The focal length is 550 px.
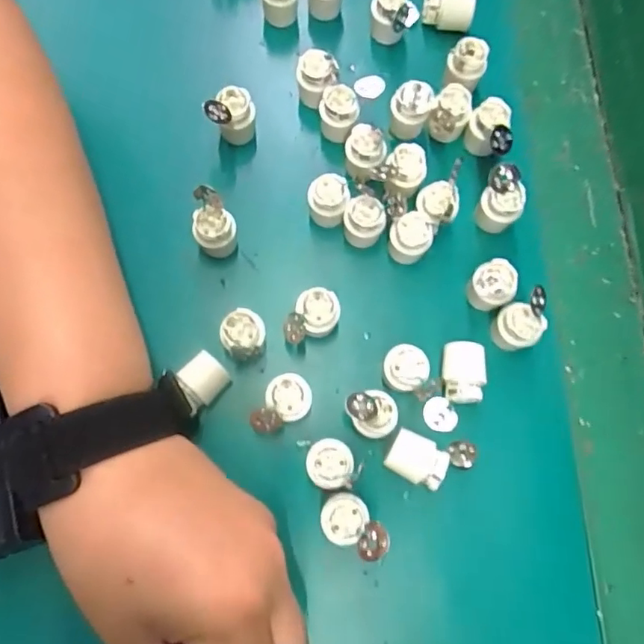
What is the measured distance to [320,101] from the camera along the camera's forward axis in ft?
0.969

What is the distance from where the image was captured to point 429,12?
318 millimetres

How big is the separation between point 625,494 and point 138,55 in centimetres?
41.6

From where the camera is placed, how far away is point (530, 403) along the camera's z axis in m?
0.286

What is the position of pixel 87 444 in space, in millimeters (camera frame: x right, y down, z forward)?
(-86, 45, 199)

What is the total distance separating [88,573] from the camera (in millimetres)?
193

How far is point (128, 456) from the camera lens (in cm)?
20.4

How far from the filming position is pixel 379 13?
31.0 cm

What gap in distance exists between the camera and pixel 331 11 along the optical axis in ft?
1.077

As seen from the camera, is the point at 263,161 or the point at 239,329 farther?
the point at 263,161

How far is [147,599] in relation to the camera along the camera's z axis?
0.190 m

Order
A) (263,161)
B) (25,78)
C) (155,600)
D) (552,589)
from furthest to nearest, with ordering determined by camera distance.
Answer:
(263,161) → (552,589) → (25,78) → (155,600)

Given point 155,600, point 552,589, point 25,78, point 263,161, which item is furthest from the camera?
point 263,161

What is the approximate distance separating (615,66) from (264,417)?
1.201 m

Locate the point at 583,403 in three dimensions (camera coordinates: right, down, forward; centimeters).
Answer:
(13.5, 4.2, 28.2)

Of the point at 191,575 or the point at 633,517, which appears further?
the point at 633,517

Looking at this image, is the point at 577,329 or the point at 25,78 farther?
the point at 577,329

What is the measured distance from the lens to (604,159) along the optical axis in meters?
0.317

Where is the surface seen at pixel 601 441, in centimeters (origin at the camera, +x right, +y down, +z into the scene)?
(14.2, 6.1, 27.7)

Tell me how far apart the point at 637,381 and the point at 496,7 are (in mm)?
241

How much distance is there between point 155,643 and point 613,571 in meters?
0.210

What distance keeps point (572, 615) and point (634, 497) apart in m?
0.065

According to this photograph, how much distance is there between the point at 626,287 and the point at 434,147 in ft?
0.433
